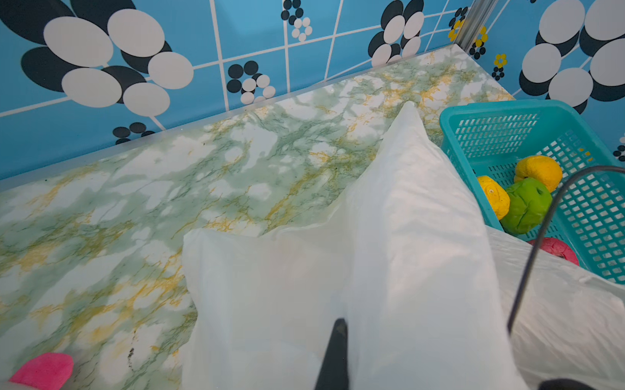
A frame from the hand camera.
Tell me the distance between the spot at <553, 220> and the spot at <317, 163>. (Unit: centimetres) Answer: about 40.5 cm
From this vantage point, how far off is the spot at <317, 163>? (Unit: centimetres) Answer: about 41.7 cm
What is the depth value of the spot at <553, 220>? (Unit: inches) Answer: about 15.1 in
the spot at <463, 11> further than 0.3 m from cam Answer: yes
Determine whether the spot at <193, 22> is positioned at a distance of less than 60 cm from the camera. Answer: yes
